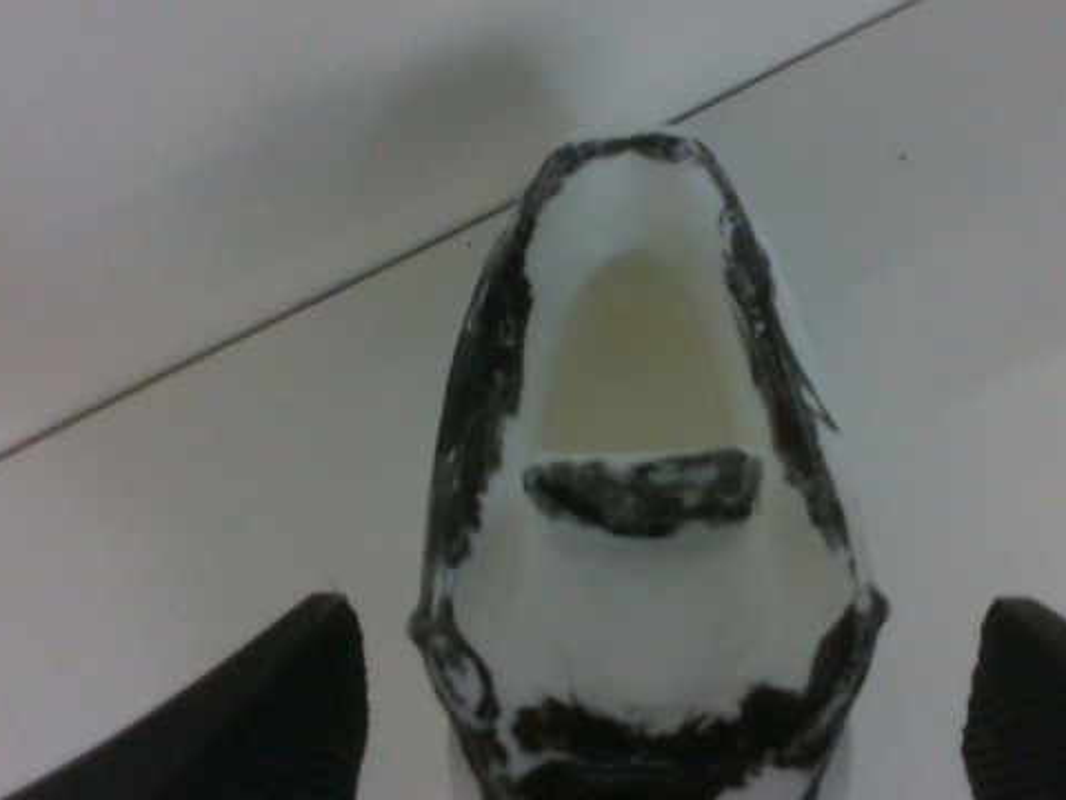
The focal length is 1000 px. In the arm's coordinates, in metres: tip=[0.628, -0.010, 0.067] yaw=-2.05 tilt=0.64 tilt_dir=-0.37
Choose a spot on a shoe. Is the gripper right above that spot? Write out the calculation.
Shoe: pixel (647, 481)
Spot straight below the gripper: (668, 664)
Offset right in the picture ≈ -0.001 m
Offset up in the picture ≈ 0.017 m
Picture right, in the arm's axes = (cos(yaw), sin(yaw)) = (cos(-2.05), sin(-2.05)) = (-0.461, -0.887)
Picture up, in the arm's axes = (-sin(yaw), cos(yaw)) = (0.887, -0.461)
Move = offset right × picture right + offset up × picture up = -0.001 × (-0.461, -0.887) + 0.017 × (0.887, -0.461) = (0.016, -0.007) m
Target = tip + move = (0.628, -0.010) + (0.016, -0.007) = (0.644, -0.017) m
Length of the move = √(0.016² + (-0.007)²) = 0.017 m
Lined up (within 0.02 m)? 0.017 < 0.02, so yes
